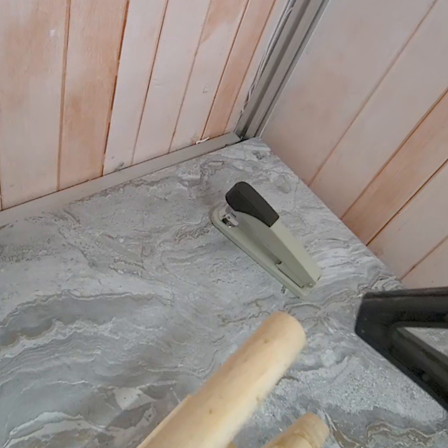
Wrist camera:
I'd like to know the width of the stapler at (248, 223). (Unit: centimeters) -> 5.4 cm.
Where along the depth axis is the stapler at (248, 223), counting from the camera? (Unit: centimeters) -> 50.2 cm.
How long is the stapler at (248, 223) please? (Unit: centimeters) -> 14.2 cm.
